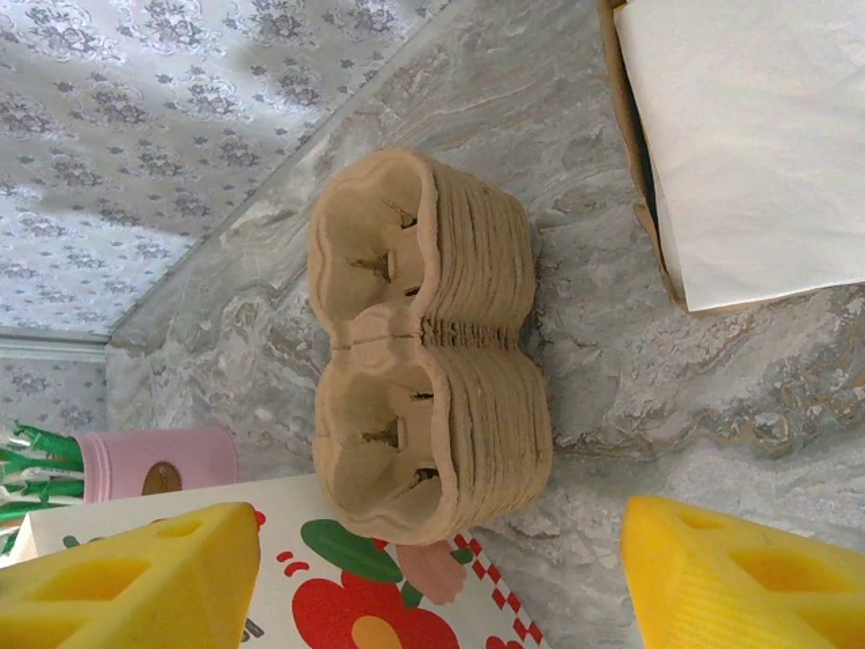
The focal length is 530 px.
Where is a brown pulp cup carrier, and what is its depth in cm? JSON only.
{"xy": [434, 442], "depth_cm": 26.0}
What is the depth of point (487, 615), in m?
0.342
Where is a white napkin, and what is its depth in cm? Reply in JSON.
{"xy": [749, 88], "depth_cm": 26.9}
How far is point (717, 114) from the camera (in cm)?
27.7
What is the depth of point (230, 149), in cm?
60.3
